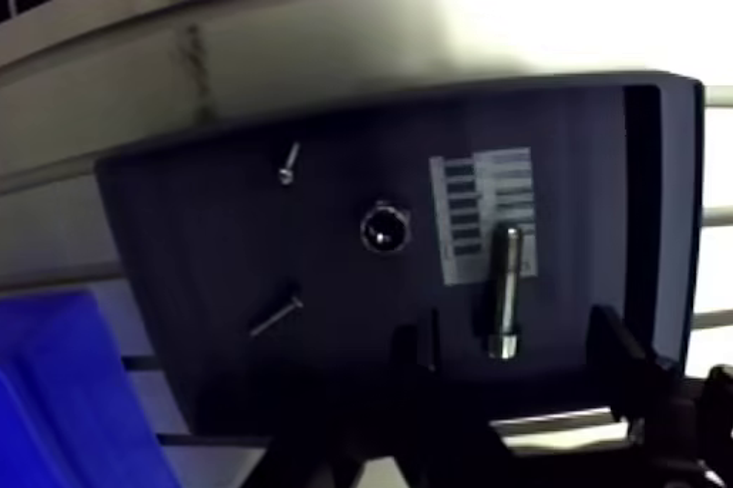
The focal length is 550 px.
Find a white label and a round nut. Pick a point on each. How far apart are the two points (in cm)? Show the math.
White label: at (481, 211), depth ≈ 19.7 cm
Round nut: at (386, 228), depth ≈ 19.4 cm
Gap across the image ≈ 3.5 cm
Depth gap = 19.7 - 19.4 = 0.3 cm
Distance = √(gap across the image² + depth gap²) = √(3.5² + 0.3²) = 3.5 cm
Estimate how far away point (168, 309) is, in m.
0.20
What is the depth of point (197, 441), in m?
0.26
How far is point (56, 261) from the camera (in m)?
0.22
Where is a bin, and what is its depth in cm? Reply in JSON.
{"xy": [34, 414], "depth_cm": 16.9}
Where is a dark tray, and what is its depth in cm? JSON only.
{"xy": [218, 228], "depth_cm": 20.1}
